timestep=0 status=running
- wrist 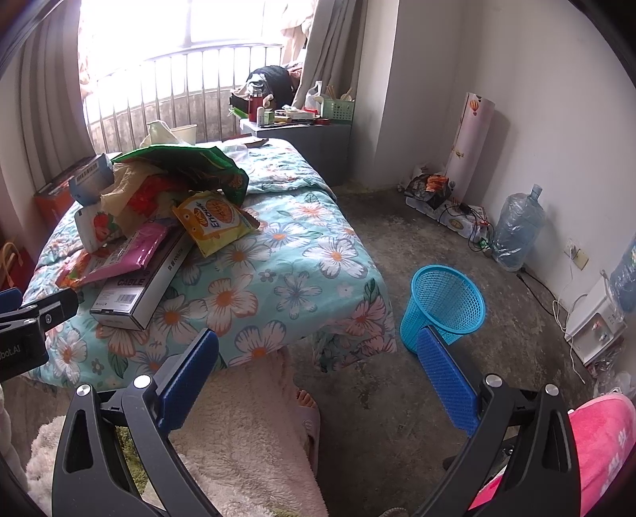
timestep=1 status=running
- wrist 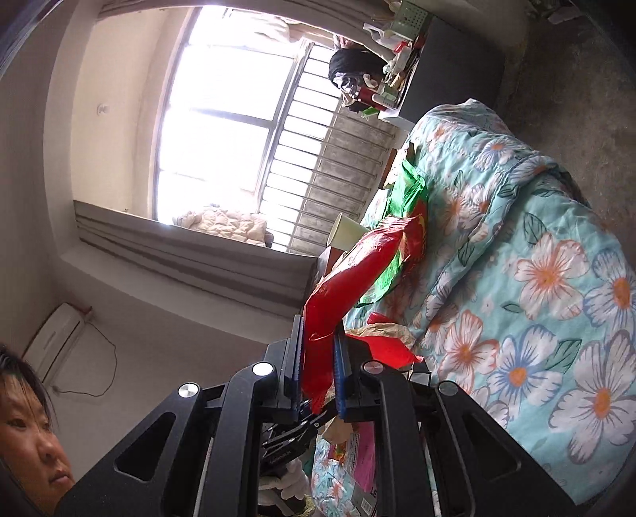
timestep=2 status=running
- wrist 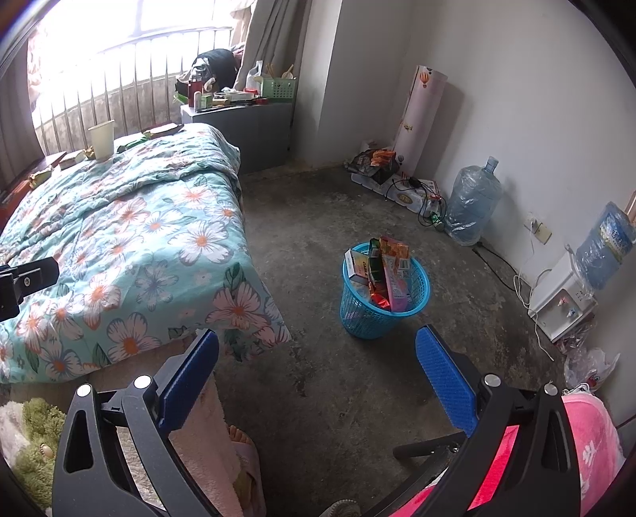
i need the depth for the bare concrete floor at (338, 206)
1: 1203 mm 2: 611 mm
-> 1
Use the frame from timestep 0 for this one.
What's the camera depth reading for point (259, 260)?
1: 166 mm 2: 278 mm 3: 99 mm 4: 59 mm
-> 2
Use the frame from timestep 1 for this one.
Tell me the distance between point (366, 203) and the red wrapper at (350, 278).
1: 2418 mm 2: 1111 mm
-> 1
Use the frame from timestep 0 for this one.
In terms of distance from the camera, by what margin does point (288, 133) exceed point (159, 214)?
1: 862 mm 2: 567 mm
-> 1
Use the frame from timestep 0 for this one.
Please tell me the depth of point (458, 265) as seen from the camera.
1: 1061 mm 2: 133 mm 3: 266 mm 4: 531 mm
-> 1
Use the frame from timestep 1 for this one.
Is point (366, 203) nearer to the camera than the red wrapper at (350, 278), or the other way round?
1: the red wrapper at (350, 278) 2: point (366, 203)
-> 1
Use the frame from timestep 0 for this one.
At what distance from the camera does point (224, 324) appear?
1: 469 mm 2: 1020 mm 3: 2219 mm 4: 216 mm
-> 4
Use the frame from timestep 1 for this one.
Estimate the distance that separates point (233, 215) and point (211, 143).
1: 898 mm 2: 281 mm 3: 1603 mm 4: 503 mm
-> 1
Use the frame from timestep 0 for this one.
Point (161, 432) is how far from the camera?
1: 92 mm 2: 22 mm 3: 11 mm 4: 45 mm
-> 4
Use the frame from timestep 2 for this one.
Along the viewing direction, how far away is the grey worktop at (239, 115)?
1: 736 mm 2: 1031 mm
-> 2
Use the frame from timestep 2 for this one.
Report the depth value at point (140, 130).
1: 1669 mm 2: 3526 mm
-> 1
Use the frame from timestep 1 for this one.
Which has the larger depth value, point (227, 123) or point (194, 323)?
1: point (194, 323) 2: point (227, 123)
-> 2
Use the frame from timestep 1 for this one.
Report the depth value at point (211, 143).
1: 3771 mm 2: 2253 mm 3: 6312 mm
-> 2
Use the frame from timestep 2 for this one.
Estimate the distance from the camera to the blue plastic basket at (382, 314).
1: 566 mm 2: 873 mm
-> 1
